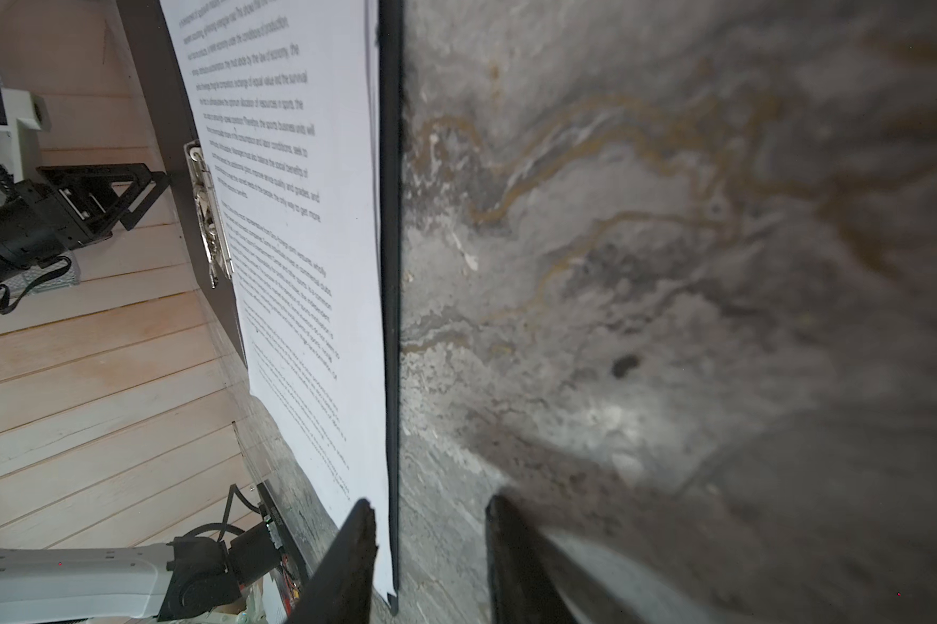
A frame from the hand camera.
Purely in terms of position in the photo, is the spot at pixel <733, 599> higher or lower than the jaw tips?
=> Lower
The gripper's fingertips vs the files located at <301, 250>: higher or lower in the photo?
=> Lower
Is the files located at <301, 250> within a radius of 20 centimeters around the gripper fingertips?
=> Yes
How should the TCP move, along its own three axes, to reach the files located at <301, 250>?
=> 5.0 centimeters to the left / 4.4 centimeters up / 8.0 centimeters forward
